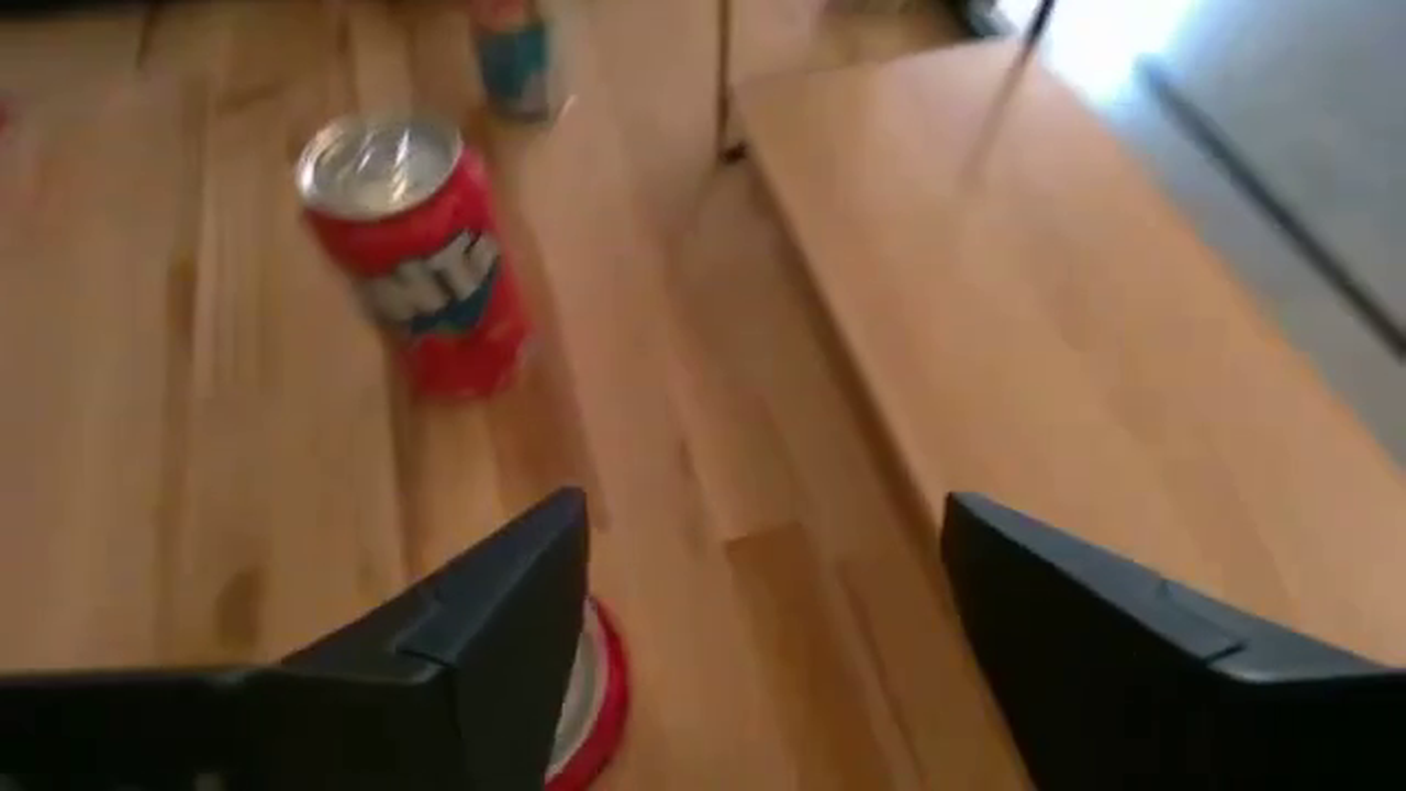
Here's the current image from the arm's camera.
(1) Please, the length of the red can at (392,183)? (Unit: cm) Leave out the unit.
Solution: 12.1
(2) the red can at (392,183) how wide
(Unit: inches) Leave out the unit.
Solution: 2.2
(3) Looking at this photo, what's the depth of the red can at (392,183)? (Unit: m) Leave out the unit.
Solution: 0.242
